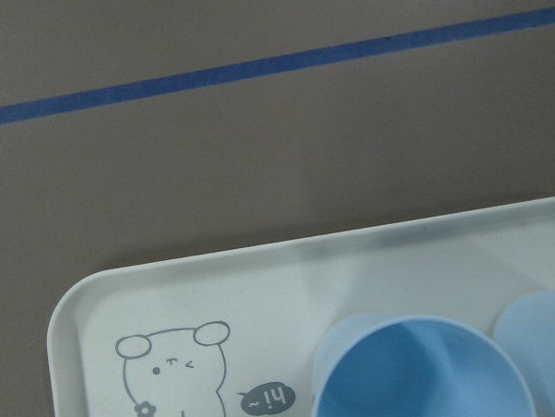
Q1. distance from camera to the spot at pixel (401, 305)?
A1. 0.23 metres.

Q2. In three-dimensional space, how far apart are the spot at pixel (392, 290) and the spot at pixel (431, 295)?
A2. 0.02 metres.

Q3. Could you tell me how far apart the spot at pixel (70, 280) and the spot at pixel (262, 363) really are?
A3. 0.11 metres.

Q4. So how far is the spot at pixel (368, 129) from the spot at pixel (401, 305)?
A4. 0.10 metres.

Q5. distance camera the spot at pixel (368, 129)
A5. 0.24 metres.

Q6. So how far away from us is the spot at pixel (431, 295) in this picture?
A6. 0.23 metres.

Q7. From the camera's point of view, is the spot at pixel (392, 290) more than 0.096 metres away? True or false?
A7. True.

